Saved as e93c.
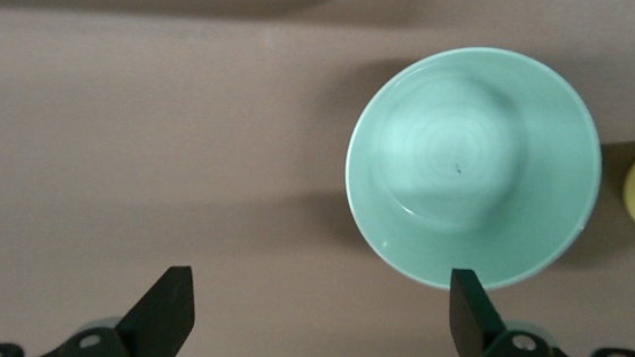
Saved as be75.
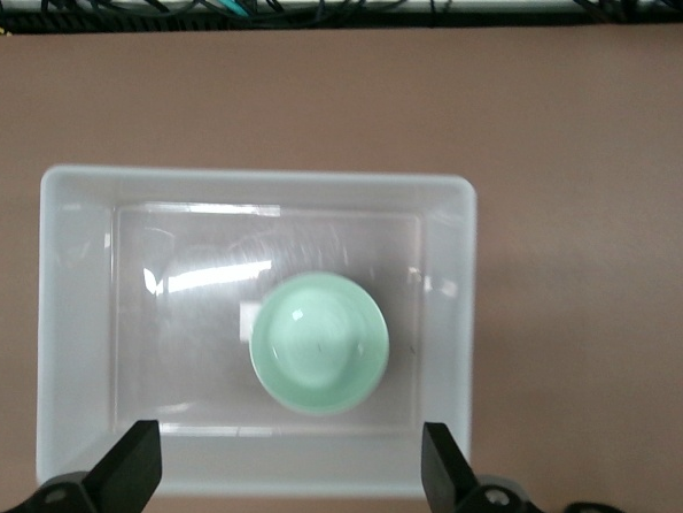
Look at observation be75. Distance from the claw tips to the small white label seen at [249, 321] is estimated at 26.7 cm.
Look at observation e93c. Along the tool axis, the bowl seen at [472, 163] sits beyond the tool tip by 8.8 cm.
